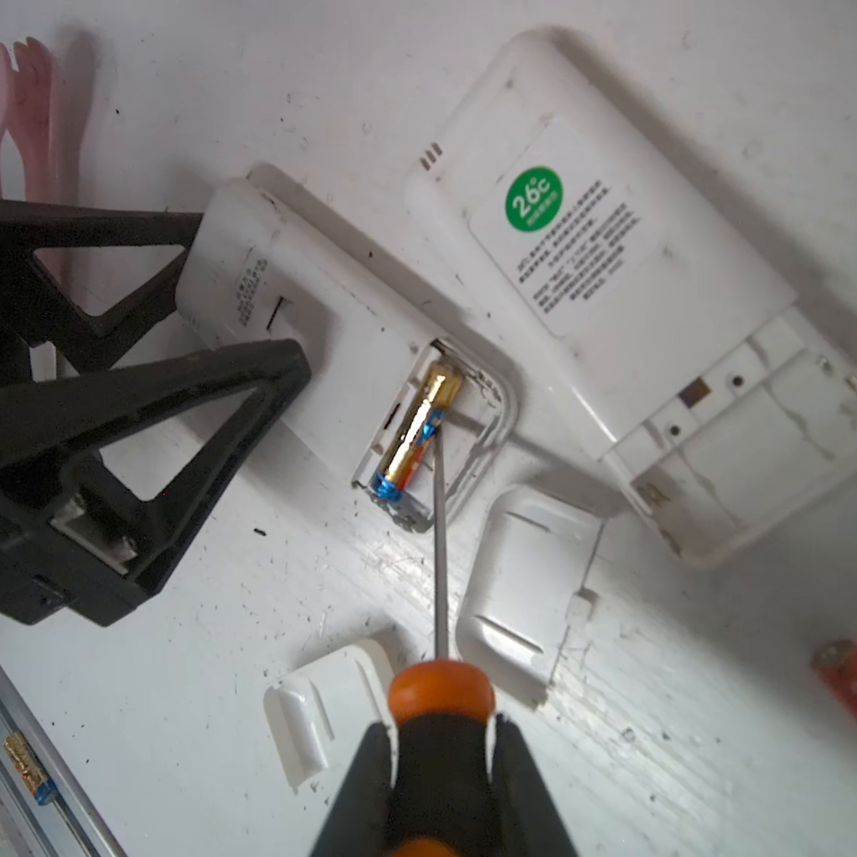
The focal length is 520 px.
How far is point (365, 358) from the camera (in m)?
0.154
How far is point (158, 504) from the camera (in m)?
0.150
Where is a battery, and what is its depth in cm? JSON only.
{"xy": [443, 381], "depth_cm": 14.5}
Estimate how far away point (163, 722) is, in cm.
22.9
